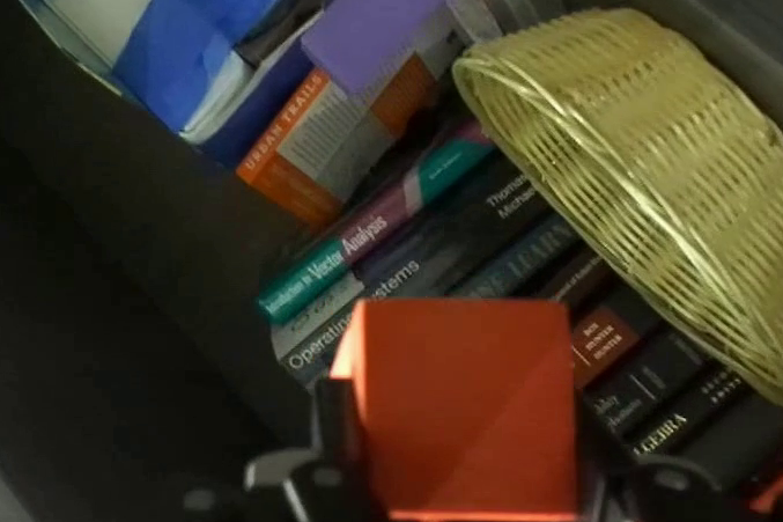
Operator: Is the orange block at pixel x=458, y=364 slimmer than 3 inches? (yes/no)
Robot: Yes.
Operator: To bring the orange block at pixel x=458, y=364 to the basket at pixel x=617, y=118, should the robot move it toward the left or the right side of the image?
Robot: Right.
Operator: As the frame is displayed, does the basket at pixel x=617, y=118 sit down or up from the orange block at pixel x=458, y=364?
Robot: Up.
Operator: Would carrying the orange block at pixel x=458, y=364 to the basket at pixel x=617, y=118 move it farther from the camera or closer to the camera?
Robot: Farther.
